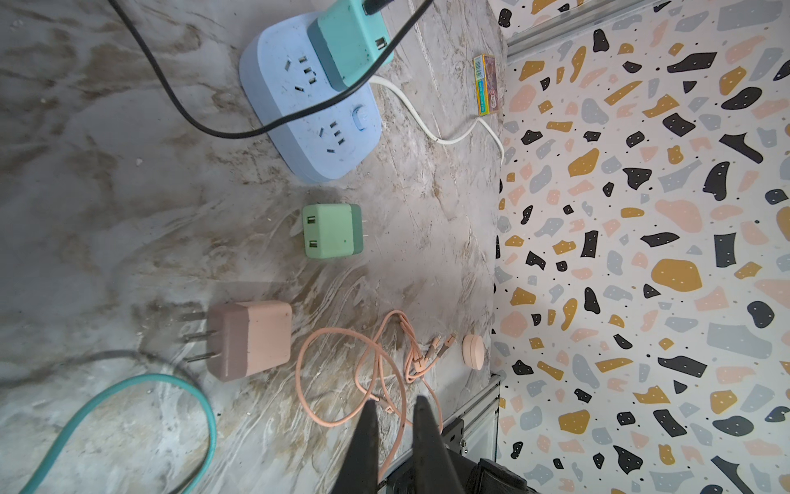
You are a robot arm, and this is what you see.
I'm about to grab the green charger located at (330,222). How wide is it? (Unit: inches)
Around 1.9 inches
